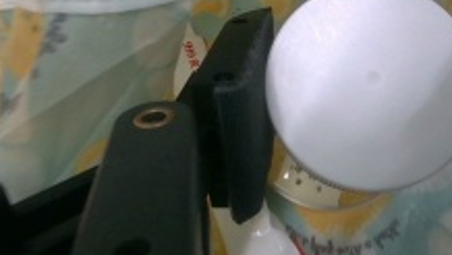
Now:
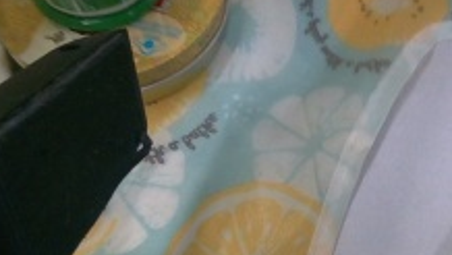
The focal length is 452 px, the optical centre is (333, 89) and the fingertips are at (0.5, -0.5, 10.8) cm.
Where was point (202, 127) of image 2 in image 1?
[388, 230]
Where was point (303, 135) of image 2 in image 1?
out of view
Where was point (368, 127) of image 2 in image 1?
out of view
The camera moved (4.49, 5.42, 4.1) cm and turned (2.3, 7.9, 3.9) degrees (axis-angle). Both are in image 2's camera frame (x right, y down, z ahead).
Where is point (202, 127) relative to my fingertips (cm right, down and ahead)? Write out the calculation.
Same point in image 1: (388, 230)
Lens distortion: small
With the camera's turn undone = (388, 230) rotated by (-2.3, -7.9, -3.9) degrees = (336, 247)
Parallax in x = 336 - 202 = 134 px
Pixels from centre = 336 - 333 = 3 px
Depth = (focal length × move right - pixels from centre × move ahead) / parallax = (452 × 4.49 - 3 × 4.1) / 134 = (2029.48 - 12.3) / 134 = 2017.18 / 134 = 15.1 cm
Right of the camera = (x - centre x) × depth / focal length = (202 - 333) × 15.1 / 452 = -4.4 cm
Down from the camera = (y - centre y) × depth / focal length = (127 - 89) × 15.1 / 452 = 1.3 cm
Offset = (right, down, depth) - fingertips = (-4.4, 1.3, 15.1) - (0.5, -0.5, 10.8) = (-4.9, 1.8, 4.3) cm
Would the fingertips close on that exact spot? no
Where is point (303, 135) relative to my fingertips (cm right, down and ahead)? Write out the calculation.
Same point in image 1: out of view, so can't triangulate
Estimated depth ≈ 14.9 cm
Right of the camera = (x - centre x) × depth / focal length = (303 - 333) × 14.9 / 452 = -1.0 cm
Down from the camera = (y - centre y) × depth / focal length = (135 - 89) × 14.9 / 452 = 1.5 cm
Offset = (right, down, depth) - fingertips = (-1.0, 1.5, 14.9) - (0.5, -0.5, 10.8) = (-1.5, 2.0, 4.1) cm
Would the fingertips close on that exact spot? no
